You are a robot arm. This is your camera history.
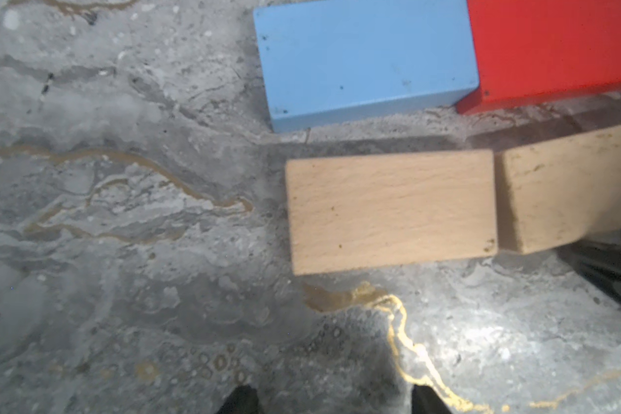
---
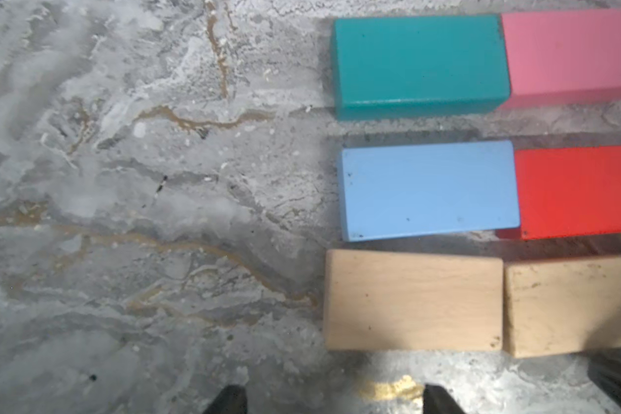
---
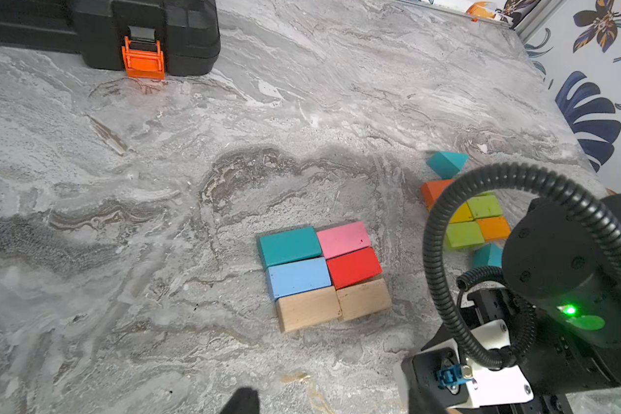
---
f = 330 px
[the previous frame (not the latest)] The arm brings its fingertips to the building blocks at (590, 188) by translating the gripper 9.0 cm right, 4.4 cm up and 4.6 cm forward.
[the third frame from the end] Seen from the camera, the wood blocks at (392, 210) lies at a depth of 9.1 cm.
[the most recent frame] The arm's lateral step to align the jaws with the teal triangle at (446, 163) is 15.6 cm right.
